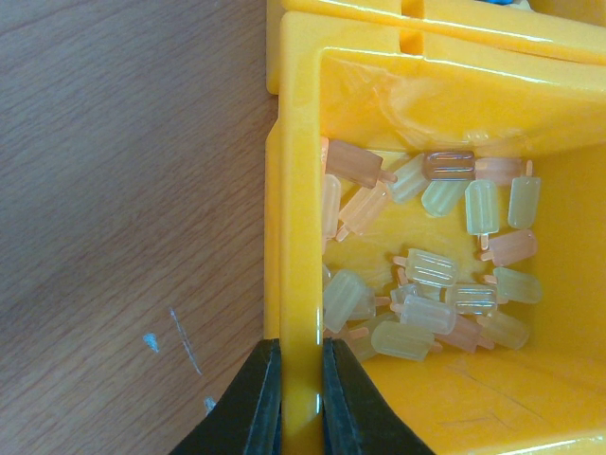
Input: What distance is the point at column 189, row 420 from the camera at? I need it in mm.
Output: 150 mm.
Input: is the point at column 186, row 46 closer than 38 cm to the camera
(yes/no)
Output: Yes.
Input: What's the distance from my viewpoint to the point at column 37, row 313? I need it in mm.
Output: 137 mm.
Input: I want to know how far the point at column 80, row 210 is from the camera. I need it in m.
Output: 0.143 m.
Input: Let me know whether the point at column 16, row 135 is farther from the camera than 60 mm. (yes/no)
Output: Yes.
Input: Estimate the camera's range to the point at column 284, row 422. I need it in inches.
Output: 3.2 in.
